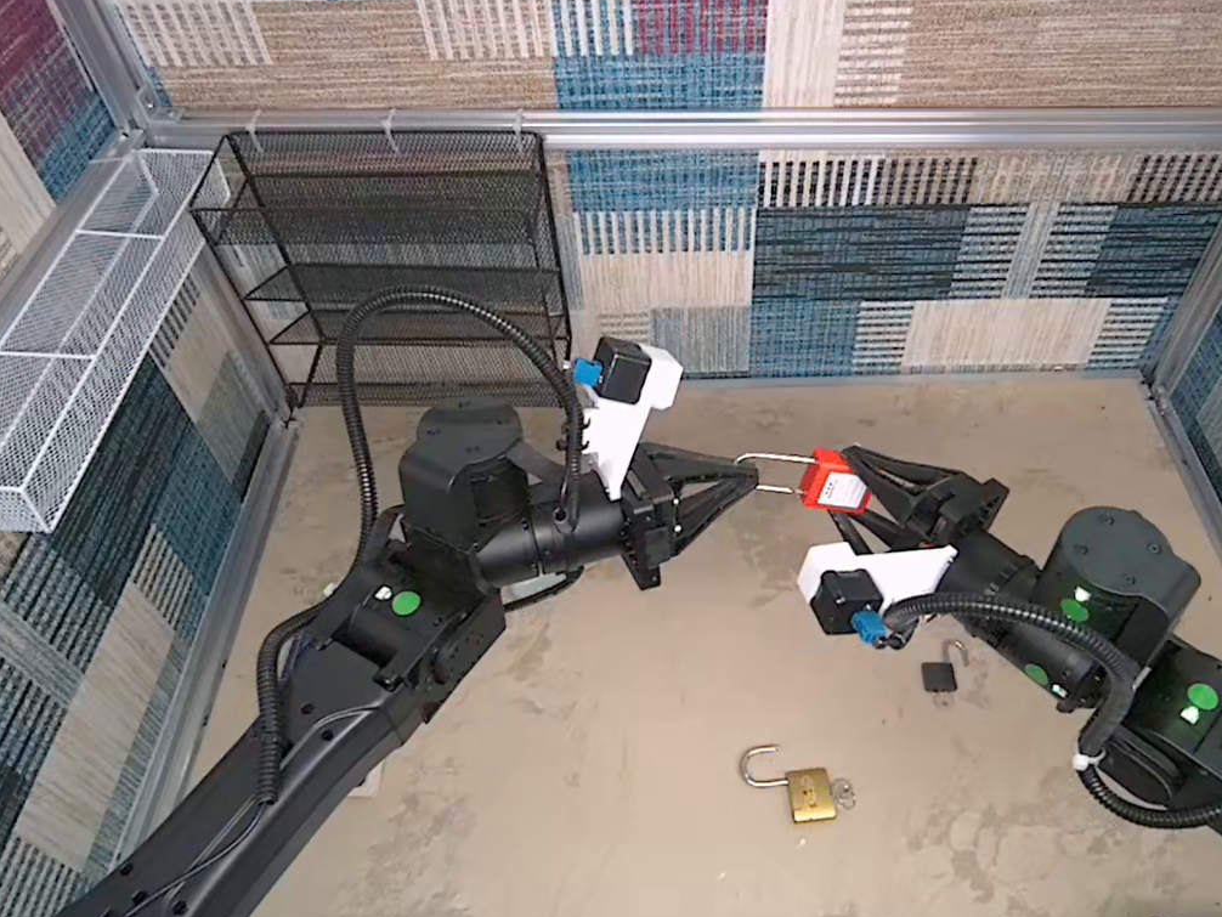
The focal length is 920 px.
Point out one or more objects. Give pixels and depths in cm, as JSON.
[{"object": "black wire mesh shelf", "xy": [310, 220], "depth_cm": 106.2}, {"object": "small black padlock", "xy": [945, 674], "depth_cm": 95.3}]
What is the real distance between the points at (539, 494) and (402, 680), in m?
0.148
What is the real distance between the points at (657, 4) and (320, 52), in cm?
33.9
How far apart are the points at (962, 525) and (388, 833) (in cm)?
61.7
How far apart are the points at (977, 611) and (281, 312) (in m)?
0.960
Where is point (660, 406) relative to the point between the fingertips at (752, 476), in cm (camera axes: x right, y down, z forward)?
-6.1, -4.3, -7.0
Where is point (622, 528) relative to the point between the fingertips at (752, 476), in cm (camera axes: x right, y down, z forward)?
-8.5, 3.3, -5.1
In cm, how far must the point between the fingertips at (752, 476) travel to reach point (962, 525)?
14.3
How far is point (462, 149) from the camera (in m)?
0.955
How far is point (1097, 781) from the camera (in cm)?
50.4
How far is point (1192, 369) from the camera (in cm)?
122.7
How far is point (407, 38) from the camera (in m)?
0.905
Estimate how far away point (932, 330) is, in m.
1.235
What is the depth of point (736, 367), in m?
1.270
